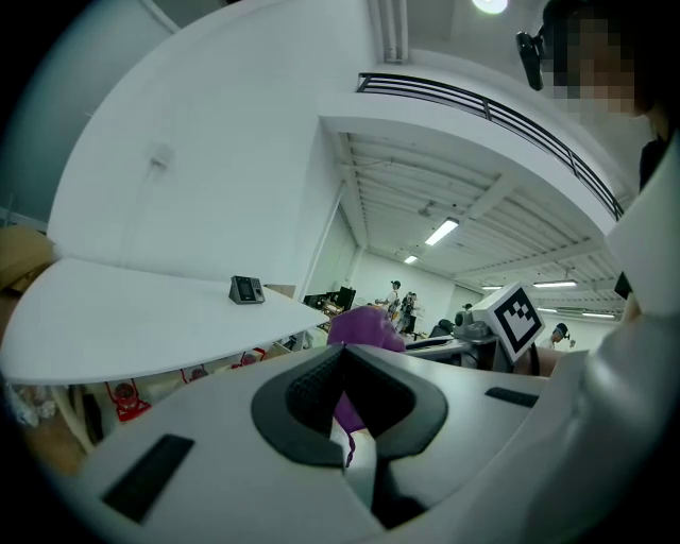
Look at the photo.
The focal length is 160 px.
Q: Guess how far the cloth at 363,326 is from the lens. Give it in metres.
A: 0.177 m.
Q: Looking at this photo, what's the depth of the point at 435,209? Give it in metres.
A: 2.168 m.
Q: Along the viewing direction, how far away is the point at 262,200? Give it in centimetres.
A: 108.7 cm.
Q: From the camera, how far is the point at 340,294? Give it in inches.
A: 177.5 in.
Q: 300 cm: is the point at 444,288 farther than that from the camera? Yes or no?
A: Yes.
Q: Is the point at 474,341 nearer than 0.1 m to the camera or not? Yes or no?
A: No.
